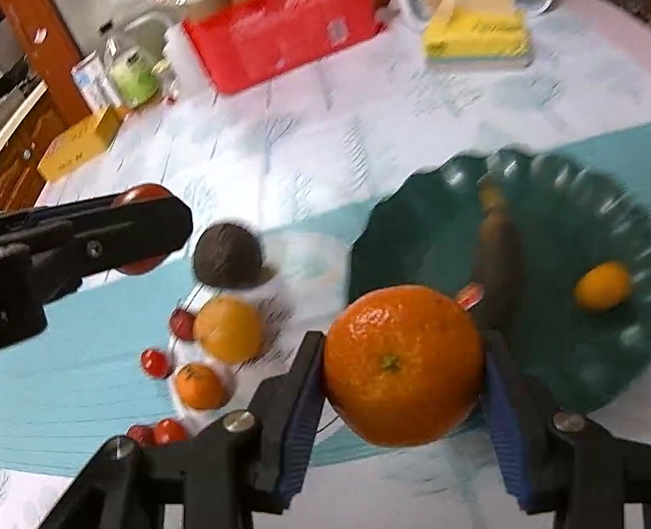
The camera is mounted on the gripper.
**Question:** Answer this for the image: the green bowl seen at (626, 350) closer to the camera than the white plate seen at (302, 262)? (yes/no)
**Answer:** yes

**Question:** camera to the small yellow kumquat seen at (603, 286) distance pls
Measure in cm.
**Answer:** approximately 22 cm

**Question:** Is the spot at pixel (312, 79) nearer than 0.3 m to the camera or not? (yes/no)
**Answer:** no

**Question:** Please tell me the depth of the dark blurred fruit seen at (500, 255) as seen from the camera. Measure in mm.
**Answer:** approximately 258 mm

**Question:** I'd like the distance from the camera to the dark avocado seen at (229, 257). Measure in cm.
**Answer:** approximately 33 cm

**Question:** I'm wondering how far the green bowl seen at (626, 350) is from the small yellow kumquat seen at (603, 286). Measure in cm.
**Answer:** approximately 5 cm

